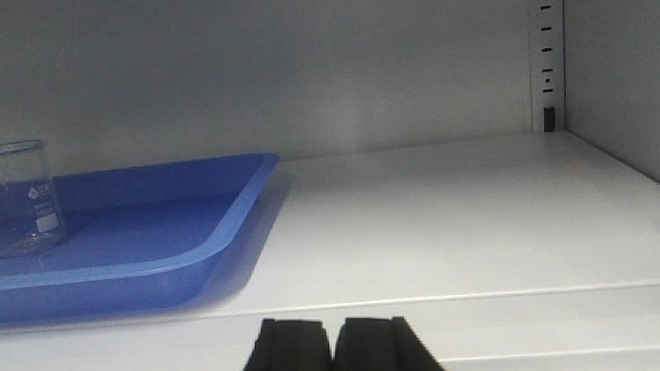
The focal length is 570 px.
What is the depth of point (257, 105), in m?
0.61
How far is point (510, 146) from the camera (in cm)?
54.0
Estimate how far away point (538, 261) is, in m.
0.29
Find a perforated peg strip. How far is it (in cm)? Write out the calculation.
Position in the image: (549, 38)
Endpoints: (530, 42), (562, 41)
Size in the image = √((562 − 530)² + (42 − 41)²) = 32 px
Actual size ≈ 3.0 cm
Distance from the camera = focal length × actual size / size in the image = 570 × 3.0 / 32 = 53.4 cm
